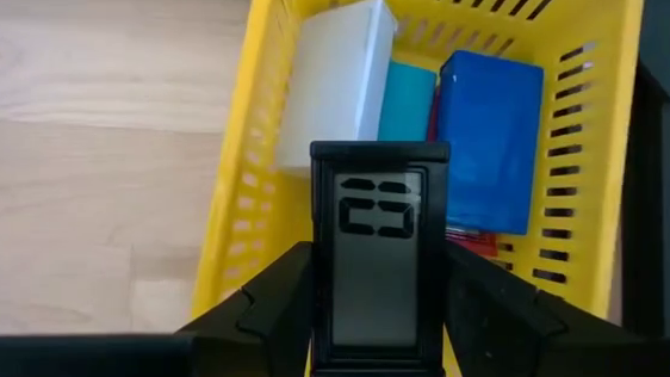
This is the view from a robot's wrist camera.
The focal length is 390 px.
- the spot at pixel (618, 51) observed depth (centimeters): 12.0
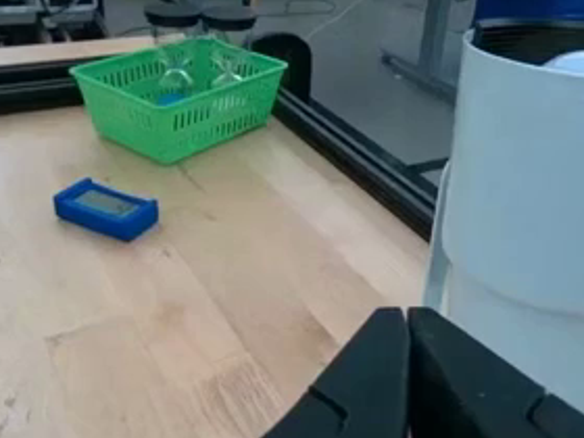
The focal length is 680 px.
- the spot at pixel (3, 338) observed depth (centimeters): 37.2
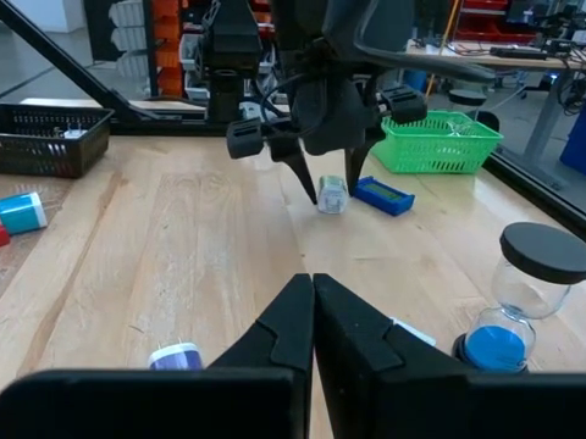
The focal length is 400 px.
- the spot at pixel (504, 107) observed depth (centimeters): 387.2
